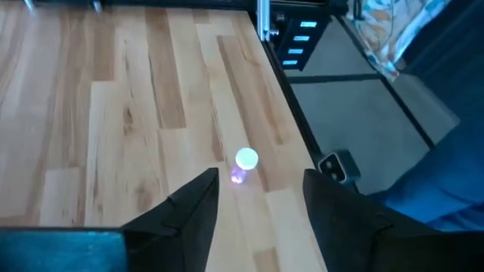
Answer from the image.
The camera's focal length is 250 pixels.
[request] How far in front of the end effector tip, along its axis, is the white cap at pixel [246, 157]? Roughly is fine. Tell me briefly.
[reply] About 17 cm along the axis.
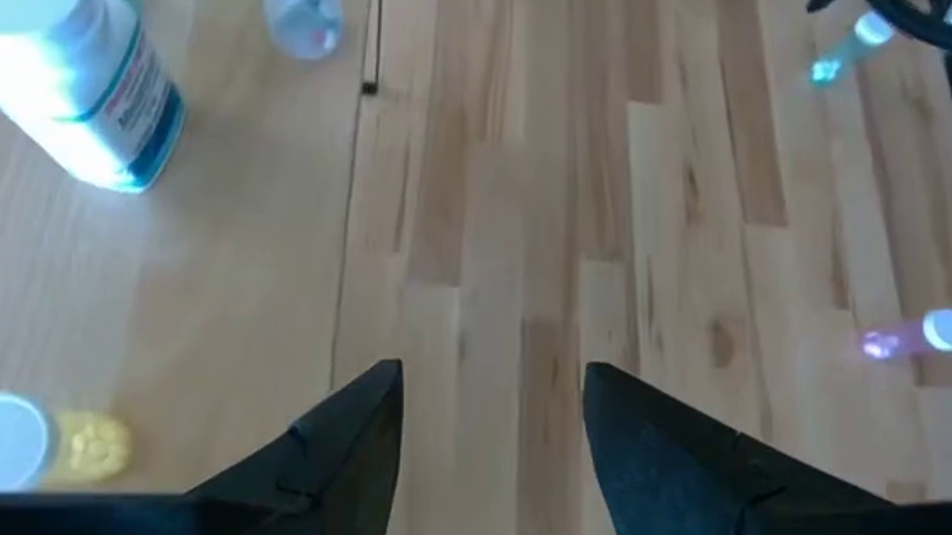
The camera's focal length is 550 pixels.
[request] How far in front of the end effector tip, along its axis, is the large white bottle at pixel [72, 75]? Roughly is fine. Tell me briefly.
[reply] About 9 cm along the axis.
